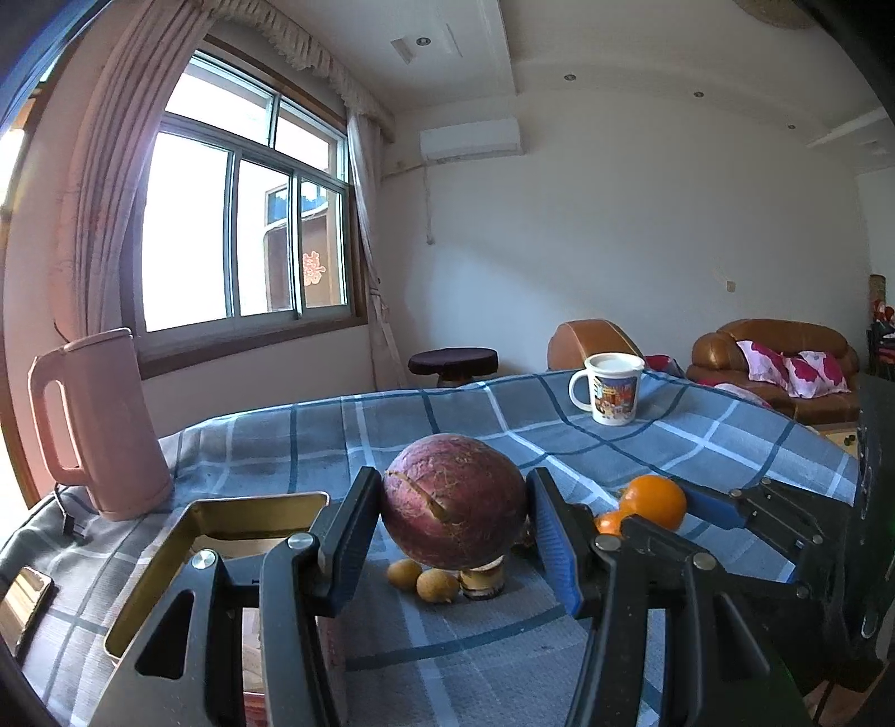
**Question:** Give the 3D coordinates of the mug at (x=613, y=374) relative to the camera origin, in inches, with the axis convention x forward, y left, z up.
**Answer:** (18.3, -9.4, 0.6)

